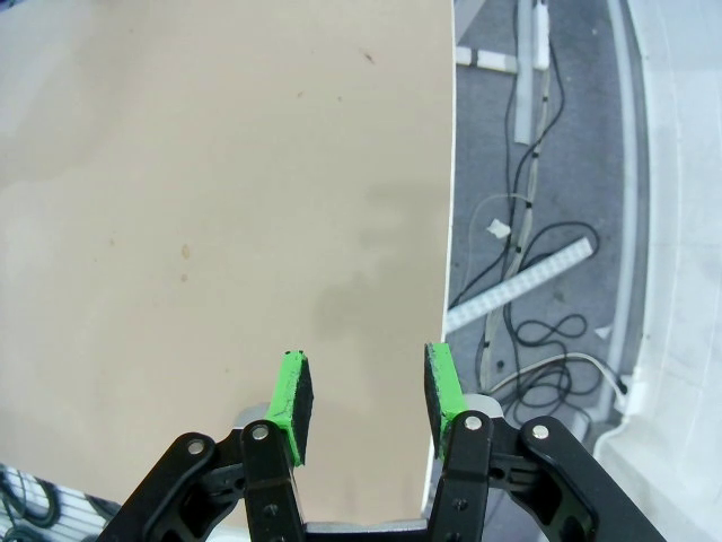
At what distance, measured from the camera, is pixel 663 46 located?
971mm

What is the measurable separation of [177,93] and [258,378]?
0.262m

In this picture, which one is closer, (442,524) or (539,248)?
(442,524)

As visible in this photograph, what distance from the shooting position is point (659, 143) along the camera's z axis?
1.094 metres

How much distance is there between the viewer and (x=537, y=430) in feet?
0.315

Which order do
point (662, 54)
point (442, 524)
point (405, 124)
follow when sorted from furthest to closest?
1. point (662, 54)
2. point (405, 124)
3. point (442, 524)

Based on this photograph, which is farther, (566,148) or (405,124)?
(566,148)

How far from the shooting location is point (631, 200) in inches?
47.94

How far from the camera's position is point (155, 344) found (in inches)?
13.19

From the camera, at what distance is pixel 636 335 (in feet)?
4.167

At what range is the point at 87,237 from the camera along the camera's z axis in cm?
32.1

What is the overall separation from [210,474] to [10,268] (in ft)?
1.347

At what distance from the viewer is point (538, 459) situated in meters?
0.089

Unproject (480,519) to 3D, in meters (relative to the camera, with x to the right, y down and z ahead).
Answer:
(0.024, 0.049, 0.070)

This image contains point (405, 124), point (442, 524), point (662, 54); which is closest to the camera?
point (442, 524)

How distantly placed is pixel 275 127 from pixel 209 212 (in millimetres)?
90

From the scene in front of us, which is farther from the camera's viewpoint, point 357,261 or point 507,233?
point 507,233

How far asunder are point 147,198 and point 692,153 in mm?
1409

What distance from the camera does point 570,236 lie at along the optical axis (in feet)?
4.124

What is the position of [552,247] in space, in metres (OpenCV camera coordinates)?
(0.634, -0.105, 1.260)

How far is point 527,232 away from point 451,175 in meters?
1.043

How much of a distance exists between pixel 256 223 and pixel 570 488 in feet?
0.973

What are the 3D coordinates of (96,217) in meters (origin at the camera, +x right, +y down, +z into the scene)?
(-0.245, -0.057, 0.319)
